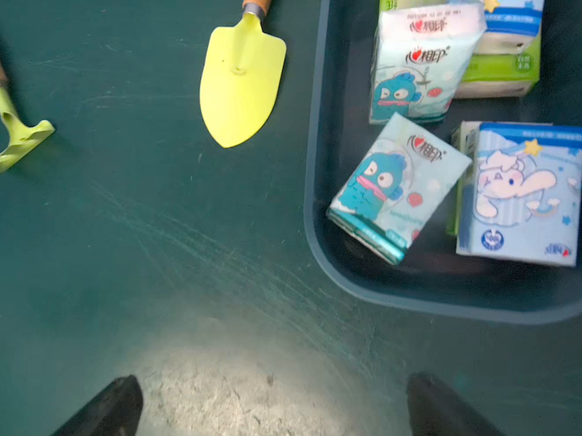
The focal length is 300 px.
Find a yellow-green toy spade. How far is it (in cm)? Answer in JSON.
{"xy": [246, 55], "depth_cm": 26.0}
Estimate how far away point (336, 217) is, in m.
0.192
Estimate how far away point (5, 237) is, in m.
0.314
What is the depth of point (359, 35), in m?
0.254
